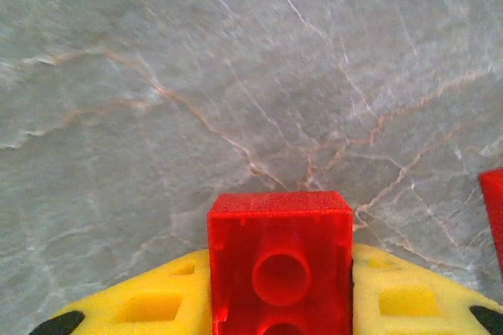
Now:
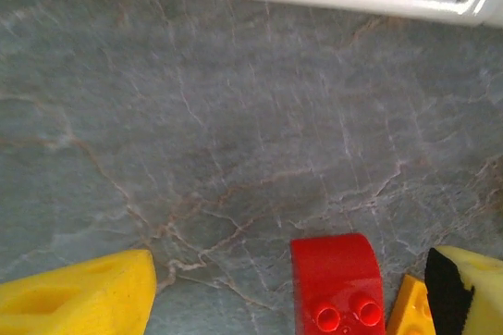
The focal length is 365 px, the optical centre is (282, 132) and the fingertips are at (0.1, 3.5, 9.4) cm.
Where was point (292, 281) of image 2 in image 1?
[490, 228]
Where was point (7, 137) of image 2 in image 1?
[87, 105]
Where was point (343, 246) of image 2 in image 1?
out of view
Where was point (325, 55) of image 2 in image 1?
out of view
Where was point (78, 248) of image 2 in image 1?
[202, 227]
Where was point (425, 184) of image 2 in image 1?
out of view
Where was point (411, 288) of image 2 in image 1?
out of view
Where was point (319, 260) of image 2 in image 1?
out of view
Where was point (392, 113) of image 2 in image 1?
out of view
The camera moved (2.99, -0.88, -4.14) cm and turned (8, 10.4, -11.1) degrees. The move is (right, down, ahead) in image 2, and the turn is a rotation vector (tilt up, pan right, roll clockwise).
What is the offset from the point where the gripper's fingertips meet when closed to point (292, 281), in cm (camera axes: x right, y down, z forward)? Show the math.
Match in image 1: (490, 228)
Lens distortion: small
Corrected for the turn = (490, 228) rotated by (-8, -10.4, 11.1) degrees = (392, 307)
Parallax in x = 392 - 292 = 100 px
Pixels from centre = 392 - 282 = 110 px
Depth = (focal length * move right - pixels from centre * move ahead) / parallax = (365 * 2.99 - 110 * (-4.14)) / 100 = (1091.35 - (-455.4)) / 100 = 1546.75 / 100 = 15.5 cm
Right of the camera = (x - centre x) * depth / focal length = (292 - 282) * 15.5 / 365 = 0.4 cm
Down from the camera = (y - centre y) * depth / focal length = (281 - 132) * 15.5 / 365 = 6.3 cm
Offset = (right, down, depth) - fingertips = (0.4, 6.3, 15.5) - (0.1, 3.5, 9.4) = (0.3, 2.8, 6.1) cm
Is that point where the fingertips would close? no
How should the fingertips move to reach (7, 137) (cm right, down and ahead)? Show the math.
Match in image 1: (87, 105)
Lens distortion: small
Corrected for the turn = (87, 105) rotated by (-8, -10.4, 11.1) degrees = (-1, 107)
Parallax in y = 107 - 137 = -30 px
Pixels from centre = 107 - 132 = -25 px
Depth = (focal length * move down - pixels from centre * move ahead) / parallax = (365 * (-0.88) - (-25) * (-4.14)) / (-30) = (-321.2 - 103.5) / (-30) = -424.7 / (-30) = 14.2 cm
Right of the camera = (x - centre x) * depth / focal length = (7 - 282) * 14.2 / 365 = -10.7 cm
Down from the camera = (y - centre y) * depth / focal length = (137 - 132) * 14.2 / 365 = 0.2 cm
Offset = (right, down, depth) - fingertips = (-10.7, 0.2, 14.2) - (0.1, 3.5, 9.4) = (-10.8, -3.3, 4.8) cm
Is that point where the fingertips would close? no
